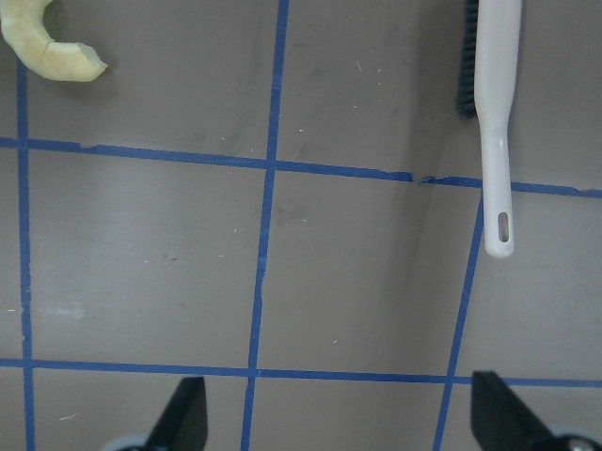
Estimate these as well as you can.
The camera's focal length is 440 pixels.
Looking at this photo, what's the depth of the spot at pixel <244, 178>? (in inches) 17.8
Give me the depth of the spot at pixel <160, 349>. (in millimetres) 486
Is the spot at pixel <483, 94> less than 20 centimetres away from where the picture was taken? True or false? False.
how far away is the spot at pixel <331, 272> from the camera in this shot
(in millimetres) 484
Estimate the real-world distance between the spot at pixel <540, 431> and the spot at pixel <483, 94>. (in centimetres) 35.6
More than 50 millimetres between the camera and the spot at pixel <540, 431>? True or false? True.
